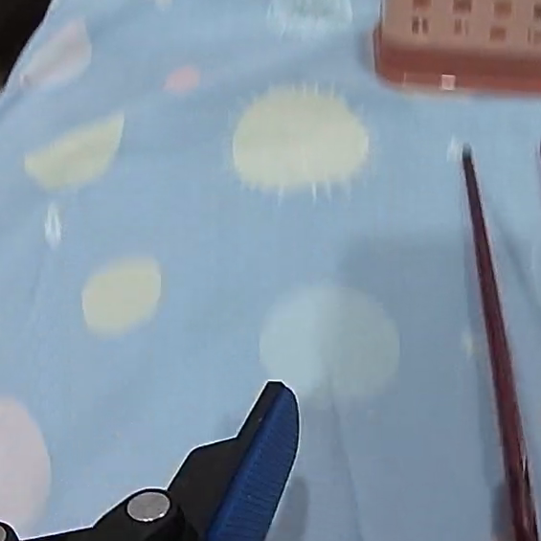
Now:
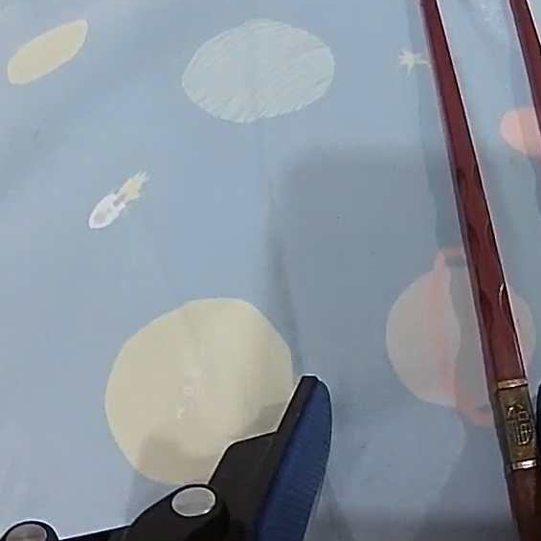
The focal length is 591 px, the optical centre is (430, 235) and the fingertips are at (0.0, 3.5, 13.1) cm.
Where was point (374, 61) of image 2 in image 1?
[436, 339]
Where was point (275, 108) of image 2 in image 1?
[348, 388]
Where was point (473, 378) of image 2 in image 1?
out of view
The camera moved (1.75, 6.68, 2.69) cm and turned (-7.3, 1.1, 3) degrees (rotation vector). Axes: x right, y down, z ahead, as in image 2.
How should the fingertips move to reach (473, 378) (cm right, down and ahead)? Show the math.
Match in image 1: out of view, so can't triangulate
Depth by eye ≈ 12.9 cm
Right of the camera = (x - centre x) · depth / focal length = (473 - 430) · 12.9 / 591 = 0.9 cm
Down from the camera = (y - centre y) · depth / focal length = (378 - 235) · 12.9 / 591 = 3.1 cm
From the fingertips = (right, down, depth) - fingertips = (0.9, 3.1, 12.9) - (0.0, 3.5, 13.1) = (0.9, -0.4, -0.2) cm
Would the fingertips close on that exact spot? yes
